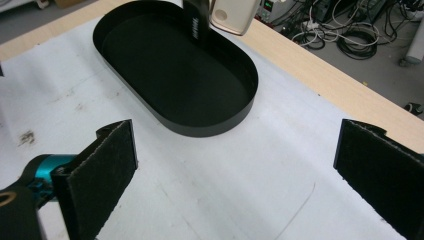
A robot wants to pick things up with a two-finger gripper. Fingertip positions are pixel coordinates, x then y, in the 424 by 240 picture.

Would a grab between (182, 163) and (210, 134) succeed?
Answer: No

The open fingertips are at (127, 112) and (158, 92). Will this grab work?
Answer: Yes

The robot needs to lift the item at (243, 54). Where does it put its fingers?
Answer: [[219, 118], [228, 140]]

